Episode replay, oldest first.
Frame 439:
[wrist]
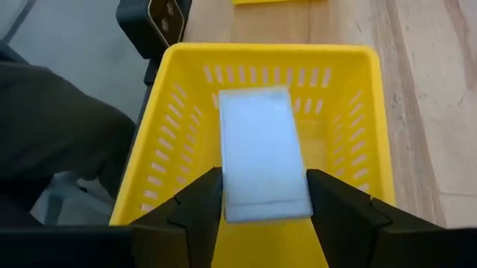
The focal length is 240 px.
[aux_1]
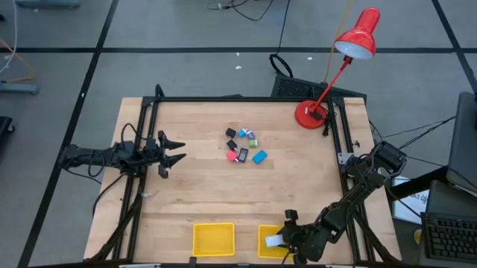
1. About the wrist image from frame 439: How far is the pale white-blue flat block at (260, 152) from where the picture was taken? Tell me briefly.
Somewhere near 101mm.
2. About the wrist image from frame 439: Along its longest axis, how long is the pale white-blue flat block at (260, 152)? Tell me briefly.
Approximately 59mm.
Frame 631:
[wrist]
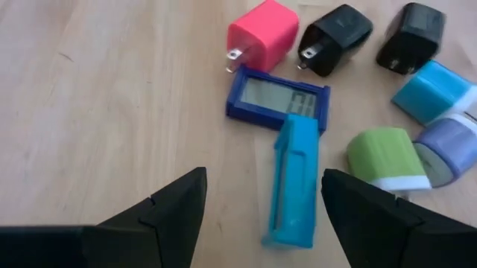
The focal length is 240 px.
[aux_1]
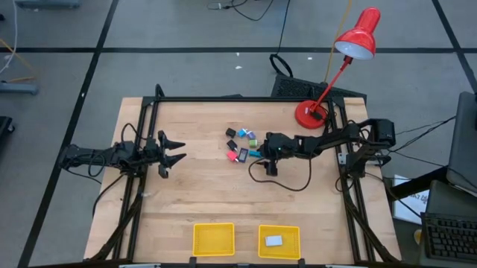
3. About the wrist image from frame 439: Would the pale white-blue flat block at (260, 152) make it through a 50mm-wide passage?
Yes
